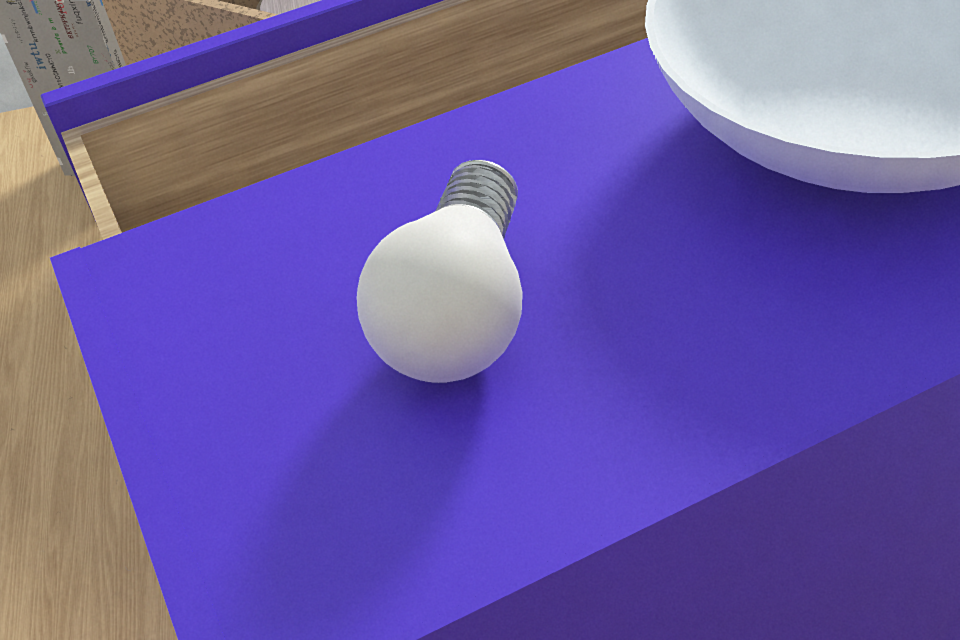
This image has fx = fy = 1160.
Where along the depth axis is the bulb at pixel x=446, y=282, counting from the camera, in centimetres? Round it. Digits only. Answer: 35
I need to know if the point at x=50, y=71 is closer than 200 centimeters to the camera. Write 1 for yes and 0 for no. Answer: 1
Work out how far the point at x=940, y=633 is from the camera's viewpoint. [centimetres] Round it. Digits only. Answer: 52
is the point at x=827, y=223 further away than 70 centimeters from cam
Write 1 for yes and 0 for no. Answer: 0
How far is the point at x=739, y=51 from where the picture was taken, in centimetres? Round it. Digits only. Answer: 48
Need depth of the point at x=340, y=207 from the camera. [centimetres] Round it. Digits only. Answer: 46
